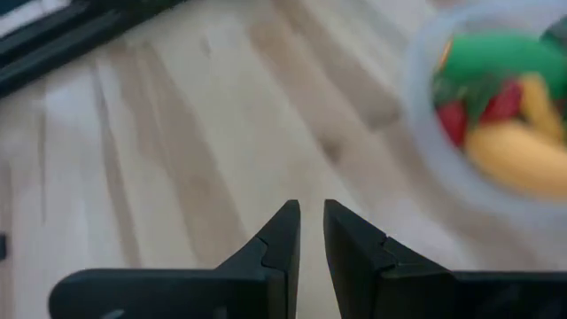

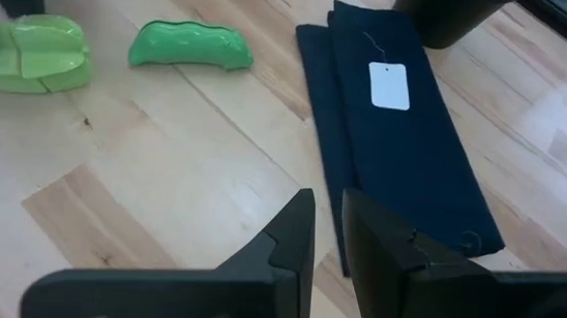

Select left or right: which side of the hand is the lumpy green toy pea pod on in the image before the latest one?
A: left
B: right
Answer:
B: right
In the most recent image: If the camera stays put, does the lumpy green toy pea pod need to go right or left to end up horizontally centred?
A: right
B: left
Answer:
A: right
